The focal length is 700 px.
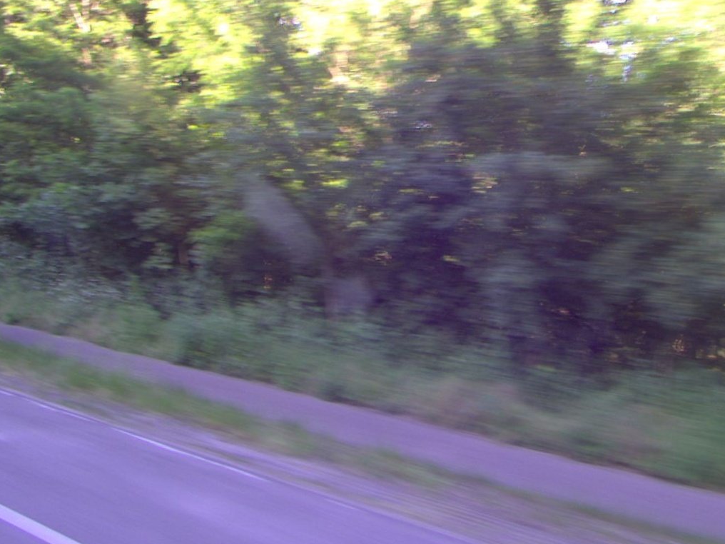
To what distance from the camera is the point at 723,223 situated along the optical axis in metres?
7.83

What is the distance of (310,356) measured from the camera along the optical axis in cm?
1121

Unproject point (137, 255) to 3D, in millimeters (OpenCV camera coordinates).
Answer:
(-4822, -318, 15896)

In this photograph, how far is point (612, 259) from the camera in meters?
9.03

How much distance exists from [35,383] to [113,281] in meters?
8.28

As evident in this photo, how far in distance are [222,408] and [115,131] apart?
8.38 meters

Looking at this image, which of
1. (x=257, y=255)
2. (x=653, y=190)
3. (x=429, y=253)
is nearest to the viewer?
(x=653, y=190)

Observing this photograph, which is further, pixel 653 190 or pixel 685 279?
pixel 653 190

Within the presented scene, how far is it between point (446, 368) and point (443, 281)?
66.8 inches

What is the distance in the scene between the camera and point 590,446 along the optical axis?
8.09 metres

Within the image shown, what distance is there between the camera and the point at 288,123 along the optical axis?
11.0 metres

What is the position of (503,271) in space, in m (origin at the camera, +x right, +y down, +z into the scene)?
(1.90, 0.00, 9.36)

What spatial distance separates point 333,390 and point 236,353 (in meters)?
2.30

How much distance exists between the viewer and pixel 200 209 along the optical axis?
14444 mm

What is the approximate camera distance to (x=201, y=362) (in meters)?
12.1

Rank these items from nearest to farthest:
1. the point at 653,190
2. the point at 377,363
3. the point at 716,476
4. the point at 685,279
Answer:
the point at 716,476, the point at 685,279, the point at 653,190, the point at 377,363

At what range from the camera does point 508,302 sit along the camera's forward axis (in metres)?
9.30

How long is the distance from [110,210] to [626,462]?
11.2 m

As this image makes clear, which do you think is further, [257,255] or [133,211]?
[133,211]

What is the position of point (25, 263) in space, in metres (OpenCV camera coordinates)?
(-8.13, -0.17, 18.11)

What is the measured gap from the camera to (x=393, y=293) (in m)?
12.4

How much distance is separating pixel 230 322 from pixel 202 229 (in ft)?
10.3

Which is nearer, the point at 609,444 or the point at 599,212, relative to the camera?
the point at 609,444
